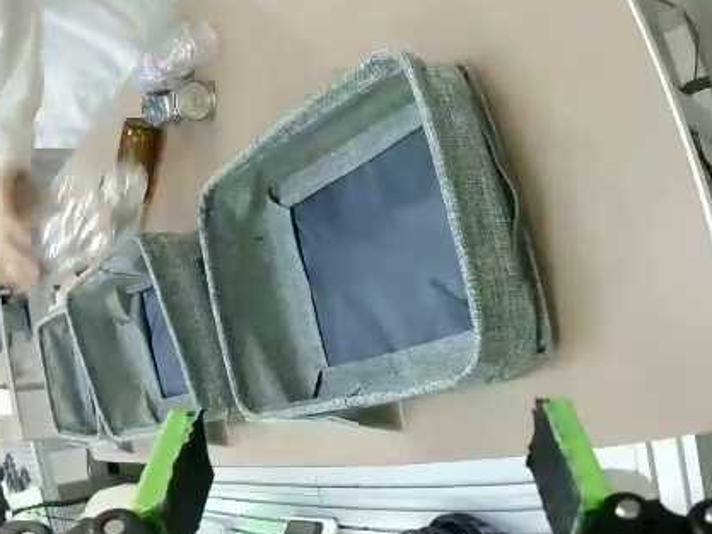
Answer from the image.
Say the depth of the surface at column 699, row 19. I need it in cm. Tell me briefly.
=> Roughly 104.7 cm.
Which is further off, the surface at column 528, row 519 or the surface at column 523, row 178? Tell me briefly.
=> The surface at column 528, row 519, by depth.
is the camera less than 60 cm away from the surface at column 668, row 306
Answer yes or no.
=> yes
